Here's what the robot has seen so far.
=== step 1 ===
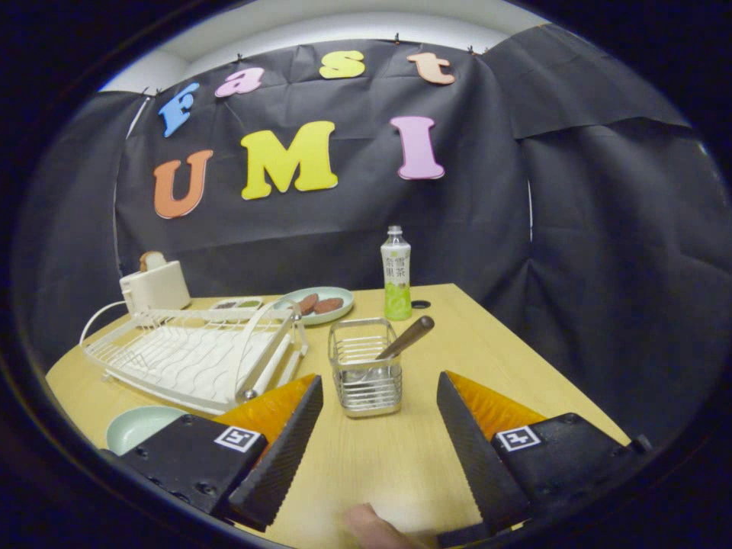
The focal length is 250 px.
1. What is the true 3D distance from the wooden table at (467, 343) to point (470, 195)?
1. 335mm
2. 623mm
2
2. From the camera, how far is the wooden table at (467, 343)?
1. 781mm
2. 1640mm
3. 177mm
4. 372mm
4
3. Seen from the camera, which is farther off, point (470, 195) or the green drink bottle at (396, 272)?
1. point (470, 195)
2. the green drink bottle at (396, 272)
1
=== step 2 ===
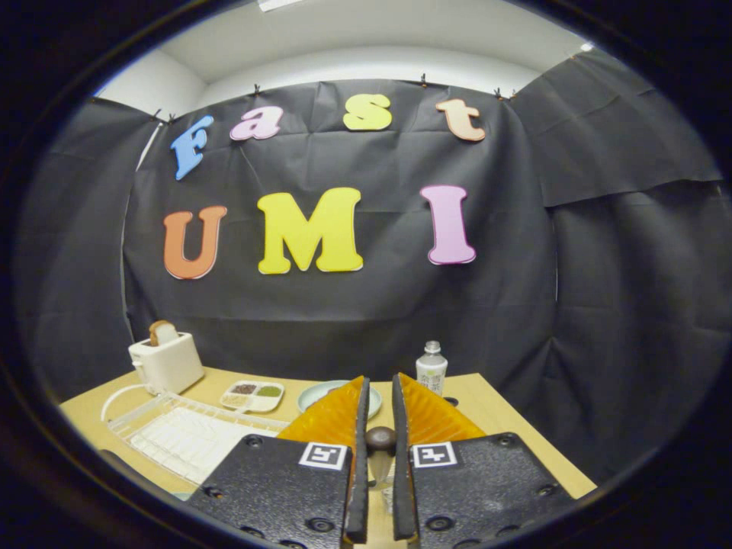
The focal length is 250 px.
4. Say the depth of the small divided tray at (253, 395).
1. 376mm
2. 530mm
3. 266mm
2
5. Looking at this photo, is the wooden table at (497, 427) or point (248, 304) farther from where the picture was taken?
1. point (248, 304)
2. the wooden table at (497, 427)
1
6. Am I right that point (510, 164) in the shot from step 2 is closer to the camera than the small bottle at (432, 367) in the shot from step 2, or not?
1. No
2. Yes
1
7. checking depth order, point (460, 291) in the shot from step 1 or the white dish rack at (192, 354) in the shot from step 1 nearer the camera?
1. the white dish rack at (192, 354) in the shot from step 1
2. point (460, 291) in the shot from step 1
1
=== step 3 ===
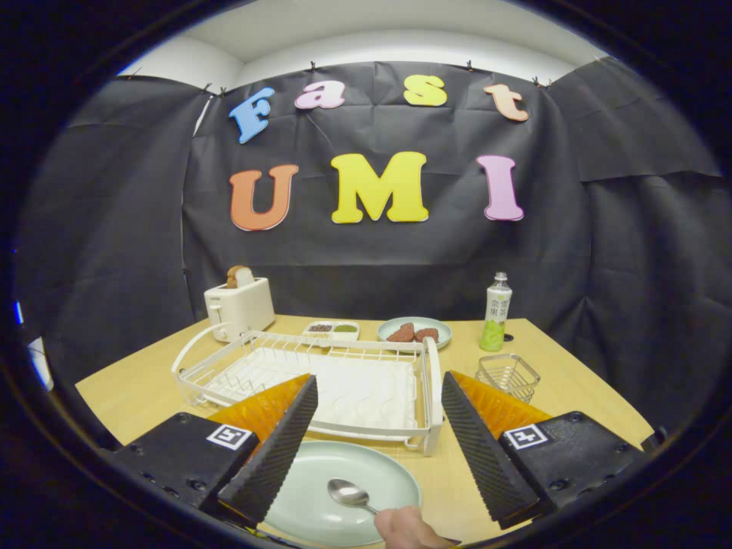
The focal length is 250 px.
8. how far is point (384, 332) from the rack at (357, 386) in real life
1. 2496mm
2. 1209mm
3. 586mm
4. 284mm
4
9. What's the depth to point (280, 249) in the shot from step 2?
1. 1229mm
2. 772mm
2
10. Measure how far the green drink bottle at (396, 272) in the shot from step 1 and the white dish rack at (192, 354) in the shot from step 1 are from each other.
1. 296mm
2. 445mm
2
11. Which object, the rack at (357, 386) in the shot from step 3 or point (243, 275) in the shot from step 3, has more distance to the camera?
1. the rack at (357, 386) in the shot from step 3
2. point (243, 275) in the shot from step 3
2
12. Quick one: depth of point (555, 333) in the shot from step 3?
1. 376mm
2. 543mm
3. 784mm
3
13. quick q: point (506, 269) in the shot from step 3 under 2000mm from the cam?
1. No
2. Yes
2
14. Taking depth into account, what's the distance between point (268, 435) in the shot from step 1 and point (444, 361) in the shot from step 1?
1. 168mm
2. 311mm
2
